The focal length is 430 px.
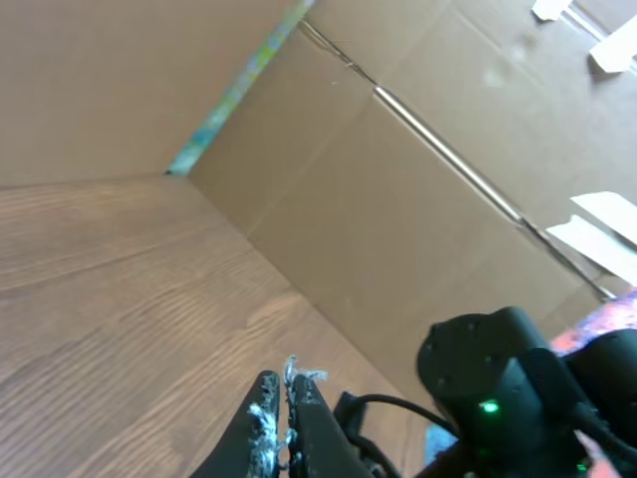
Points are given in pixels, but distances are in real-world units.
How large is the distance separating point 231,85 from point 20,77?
47.8 cm

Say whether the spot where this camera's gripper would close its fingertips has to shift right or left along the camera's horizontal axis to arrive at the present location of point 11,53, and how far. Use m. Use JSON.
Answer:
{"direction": "left", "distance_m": 0.330}

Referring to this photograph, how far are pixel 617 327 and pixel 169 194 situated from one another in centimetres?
92.0

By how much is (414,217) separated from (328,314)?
0.293 m

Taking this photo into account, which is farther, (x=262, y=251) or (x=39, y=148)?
(x=262, y=251)

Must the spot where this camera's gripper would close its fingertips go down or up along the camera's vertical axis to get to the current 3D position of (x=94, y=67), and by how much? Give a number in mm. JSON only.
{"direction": "up", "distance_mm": 266}

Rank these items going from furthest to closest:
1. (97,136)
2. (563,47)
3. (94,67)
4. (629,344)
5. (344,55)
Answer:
(344,55)
(563,47)
(97,136)
(94,67)
(629,344)

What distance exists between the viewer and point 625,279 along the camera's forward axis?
812 millimetres

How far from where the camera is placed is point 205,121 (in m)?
0.934

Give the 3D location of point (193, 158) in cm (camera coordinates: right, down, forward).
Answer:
(-29.8, -19.0, 100.5)

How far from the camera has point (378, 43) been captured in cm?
85.4

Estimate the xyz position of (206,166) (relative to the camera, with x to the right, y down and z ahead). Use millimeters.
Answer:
(-267, -171, 1008)

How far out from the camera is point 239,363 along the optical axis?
67.2cm

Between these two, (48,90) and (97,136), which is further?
(97,136)

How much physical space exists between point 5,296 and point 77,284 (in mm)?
95

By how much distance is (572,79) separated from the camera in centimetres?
77.9

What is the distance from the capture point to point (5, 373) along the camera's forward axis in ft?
1.353

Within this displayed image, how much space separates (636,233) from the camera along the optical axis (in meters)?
0.795

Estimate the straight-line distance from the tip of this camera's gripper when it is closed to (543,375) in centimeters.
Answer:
19.5

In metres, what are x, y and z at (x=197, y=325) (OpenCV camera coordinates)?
(-0.191, 0.137, 0.666)

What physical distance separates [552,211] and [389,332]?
40.1cm

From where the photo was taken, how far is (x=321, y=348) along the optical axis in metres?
0.883

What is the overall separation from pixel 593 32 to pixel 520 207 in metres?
0.315

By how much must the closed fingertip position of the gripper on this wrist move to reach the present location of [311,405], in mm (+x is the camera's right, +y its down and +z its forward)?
(6, -5, -20)

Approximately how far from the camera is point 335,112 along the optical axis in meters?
0.901

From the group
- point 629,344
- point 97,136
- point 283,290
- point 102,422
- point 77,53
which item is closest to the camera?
point 629,344

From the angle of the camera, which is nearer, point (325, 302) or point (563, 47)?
point (563, 47)
